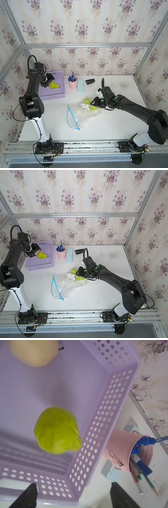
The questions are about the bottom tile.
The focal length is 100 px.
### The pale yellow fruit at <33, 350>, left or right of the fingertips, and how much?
6.5 cm left

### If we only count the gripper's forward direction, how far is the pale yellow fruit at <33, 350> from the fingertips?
13.4 cm

